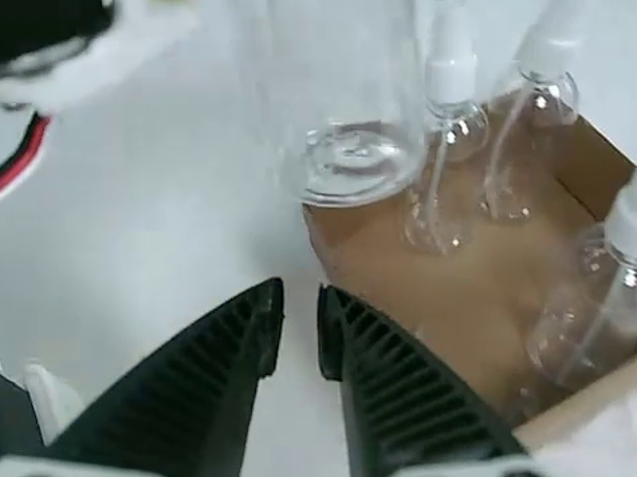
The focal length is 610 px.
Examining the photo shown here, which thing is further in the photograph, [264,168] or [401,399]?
[264,168]

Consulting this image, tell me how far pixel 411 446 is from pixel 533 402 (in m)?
0.24

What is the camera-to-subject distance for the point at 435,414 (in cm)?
9.4

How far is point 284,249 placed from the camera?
0.37 m

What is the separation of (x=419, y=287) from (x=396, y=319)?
0.02m

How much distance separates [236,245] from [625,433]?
22.8cm

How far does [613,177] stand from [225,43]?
0.31 m

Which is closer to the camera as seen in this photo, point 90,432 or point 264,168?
point 90,432

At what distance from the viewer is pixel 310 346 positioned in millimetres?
336

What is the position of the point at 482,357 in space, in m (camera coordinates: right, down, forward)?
(0.084, 0.061, 0.318)

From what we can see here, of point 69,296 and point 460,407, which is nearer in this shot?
point 460,407

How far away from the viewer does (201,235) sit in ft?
1.26

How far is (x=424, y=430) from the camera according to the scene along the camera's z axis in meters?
0.09

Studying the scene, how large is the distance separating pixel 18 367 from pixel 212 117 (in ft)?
0.68

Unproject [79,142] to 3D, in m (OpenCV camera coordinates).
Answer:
(-0.176, -0.071, 0.443)

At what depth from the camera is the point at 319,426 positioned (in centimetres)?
31.3

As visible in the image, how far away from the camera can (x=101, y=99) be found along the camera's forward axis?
1.520ft

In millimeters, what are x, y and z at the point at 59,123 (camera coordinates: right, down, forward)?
(-196, -87, 456)

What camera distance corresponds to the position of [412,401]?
3.83 inches

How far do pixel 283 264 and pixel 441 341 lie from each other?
102 millimetres

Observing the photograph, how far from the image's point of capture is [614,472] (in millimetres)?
285
